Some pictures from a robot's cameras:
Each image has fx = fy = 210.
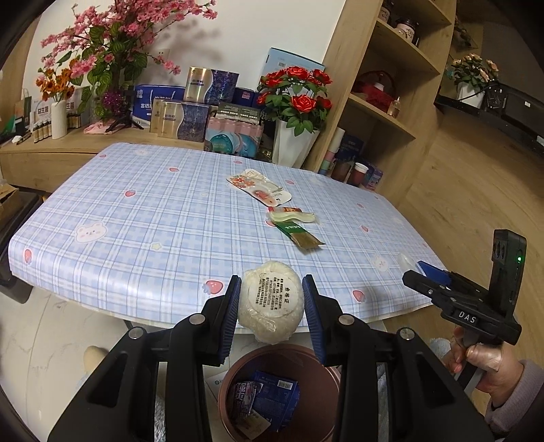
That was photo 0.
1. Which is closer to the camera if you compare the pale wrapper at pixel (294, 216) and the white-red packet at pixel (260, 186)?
The pale wrapper.
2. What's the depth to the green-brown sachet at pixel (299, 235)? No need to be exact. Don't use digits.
Four hundred ten millimetres.
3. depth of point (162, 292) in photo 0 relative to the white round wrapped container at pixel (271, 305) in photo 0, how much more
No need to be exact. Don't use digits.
One hundred forty-three millimetres.
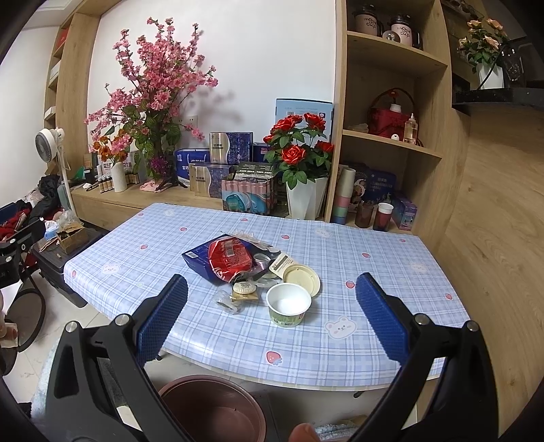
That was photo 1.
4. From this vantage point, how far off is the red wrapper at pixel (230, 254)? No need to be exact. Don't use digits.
Four hundred seventy-two millimetres.
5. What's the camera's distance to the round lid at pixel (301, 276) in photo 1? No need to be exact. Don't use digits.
Four hundred eighty-six millimetres.
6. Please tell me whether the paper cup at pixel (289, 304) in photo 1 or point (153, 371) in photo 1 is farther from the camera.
Point (153, 371) in photo 1.
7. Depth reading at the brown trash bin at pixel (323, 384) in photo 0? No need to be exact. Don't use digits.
Three hundred sixty-five millimetres.
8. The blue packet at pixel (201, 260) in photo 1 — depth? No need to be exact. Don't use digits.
Four hundred seventy-two millimetres.
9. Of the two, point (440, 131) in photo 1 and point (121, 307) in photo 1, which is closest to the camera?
Point (121, 307) in photo 1.
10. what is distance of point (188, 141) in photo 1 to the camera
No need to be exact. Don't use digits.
One thousand one hundred sixty-six millimetres.
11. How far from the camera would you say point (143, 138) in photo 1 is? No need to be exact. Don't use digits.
One thousand fourteen millimetres.
